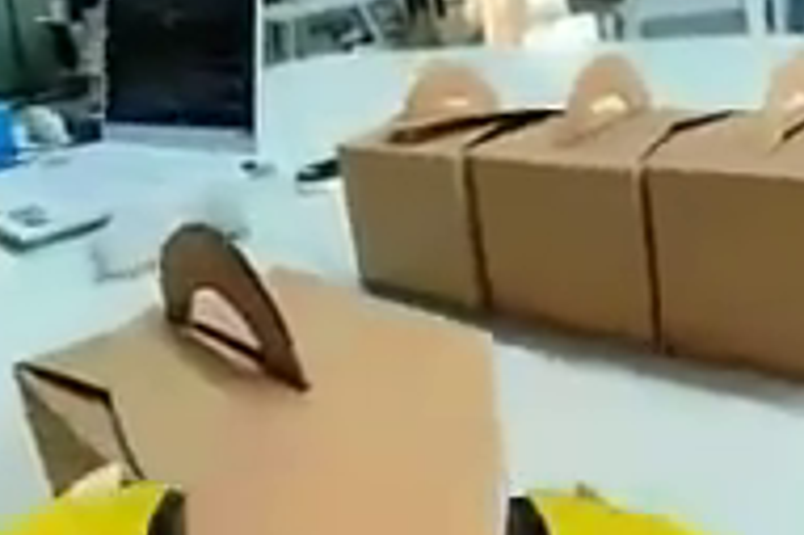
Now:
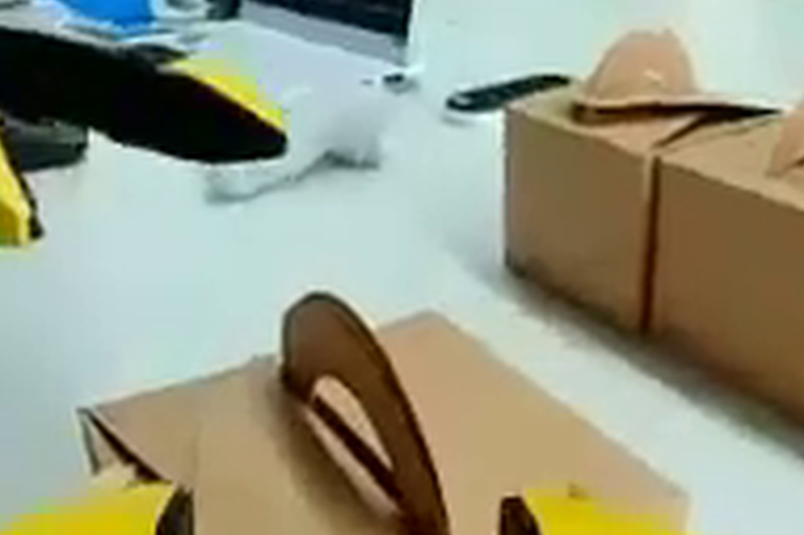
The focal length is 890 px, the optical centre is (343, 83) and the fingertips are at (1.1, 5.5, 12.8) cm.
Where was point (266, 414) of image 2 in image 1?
[161, 336]
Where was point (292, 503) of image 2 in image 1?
[194, 383]
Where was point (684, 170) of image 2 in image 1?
[489, 161]
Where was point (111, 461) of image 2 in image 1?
[57, 410]
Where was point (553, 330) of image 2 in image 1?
[411, 311]
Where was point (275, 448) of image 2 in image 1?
[173, 354]
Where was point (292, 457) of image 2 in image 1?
[187, 357]
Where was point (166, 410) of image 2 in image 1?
[85, 350]
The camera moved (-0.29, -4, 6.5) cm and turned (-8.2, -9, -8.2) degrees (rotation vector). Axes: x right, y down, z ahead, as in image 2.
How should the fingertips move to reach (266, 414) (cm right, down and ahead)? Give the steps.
In image 1: (161, 336)
Lens distortion: large, but it has little effect on this depth
Without the rotation = (161, 336) rotated by (8.2, 9, 8.2) degrees = (283, 182)
Disparity in y = 182 − 414 = -232 px
Pixels from centre = 182 − 83 = 99 px
Depth = (focal length × move down − pixels from centre × move ahead) / disparity = (890 × (-4) − 99 × 6.5) / (-232) = (-3560 − 643.5) / (-232) = -4203.5 / (-232) = 18.1 cm
Right of the camera ≈ -1.7 cm
Down from the camera ≈ 7.1 cm
Offset = (right, down, depth) − fingertips = (-1.7, 7.1, 18.1) − (1.1, 5.5, 12.8) = (-2.8, 1.6, 5.3) cm
Would closing now pinch that exact spot? no
